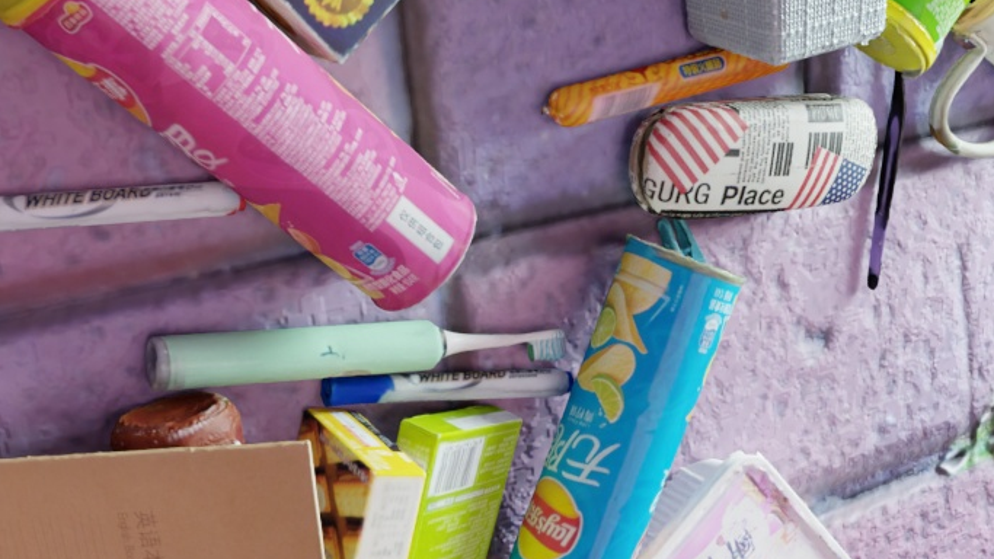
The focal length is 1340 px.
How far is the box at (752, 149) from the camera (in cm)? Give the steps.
Opposite edges: (630, 164), (875, 147)
Real span ~ 13.9 cm
Apparent span = sqrt((875 - 630)**2 + (164 - 147)**2) = 246 px
Distance from the camera = focal length * real span / apparent span = 1340 * 13.9 / 246 = 75.7 cm
